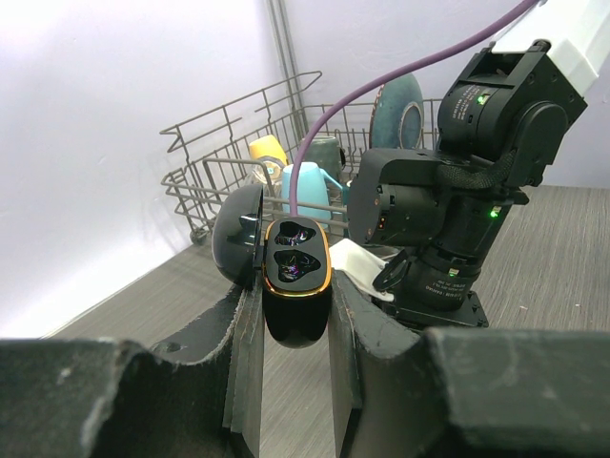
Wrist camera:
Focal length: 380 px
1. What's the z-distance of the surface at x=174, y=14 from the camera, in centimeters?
Around 71.0 centimeters.
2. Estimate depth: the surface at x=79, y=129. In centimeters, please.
Roughly 62.0 centimeters from the viewpoint.
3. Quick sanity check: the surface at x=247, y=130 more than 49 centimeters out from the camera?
yes
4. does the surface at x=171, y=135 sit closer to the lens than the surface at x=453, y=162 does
no
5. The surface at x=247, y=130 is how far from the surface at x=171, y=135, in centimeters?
19.5 centimeters or so.
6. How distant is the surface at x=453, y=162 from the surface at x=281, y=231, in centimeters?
Just about 17.3 centimeters.
